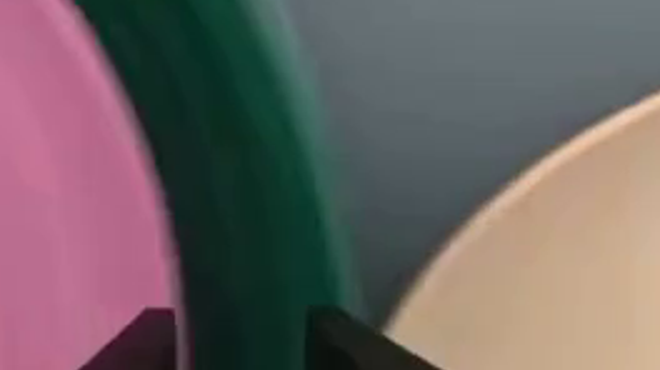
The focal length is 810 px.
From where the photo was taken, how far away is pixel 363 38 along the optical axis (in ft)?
0.50

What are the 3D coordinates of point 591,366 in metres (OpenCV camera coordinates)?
(0.044, 0.032, 0.152)

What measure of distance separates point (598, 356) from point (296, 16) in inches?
3.15

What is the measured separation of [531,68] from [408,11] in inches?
0.93

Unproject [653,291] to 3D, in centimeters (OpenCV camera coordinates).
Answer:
(5.4, 1.8, 15.4)

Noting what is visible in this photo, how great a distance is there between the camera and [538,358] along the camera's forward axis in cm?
15.0

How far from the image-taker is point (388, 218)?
153 mm

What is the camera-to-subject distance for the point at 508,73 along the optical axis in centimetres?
15.3

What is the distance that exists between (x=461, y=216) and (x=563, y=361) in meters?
0.03

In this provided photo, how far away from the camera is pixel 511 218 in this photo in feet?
0.47

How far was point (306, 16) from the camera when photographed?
5.93 inches

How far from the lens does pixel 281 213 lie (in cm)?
11.9

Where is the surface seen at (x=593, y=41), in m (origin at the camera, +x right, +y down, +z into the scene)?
(0.044, -0.025, 0.153)

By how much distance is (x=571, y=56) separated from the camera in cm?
15.3

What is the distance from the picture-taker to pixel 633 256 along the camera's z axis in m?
0.15
